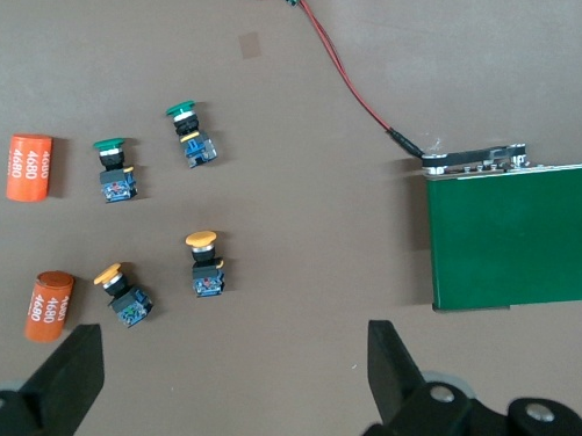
1. Please estimate the real-world length of the orange cylinder at pixel column 28, row 166, taking its longest visible dimension. A rough figure will do. Write numbers in words.
eighty-three millimetres
2. How far is the yellow button at pixel column 199, row 239 from the orange cylinder at pixel column 28, row 166? A rough figure will do. Write numbers in words.
two hundred twenty-eight millimetres
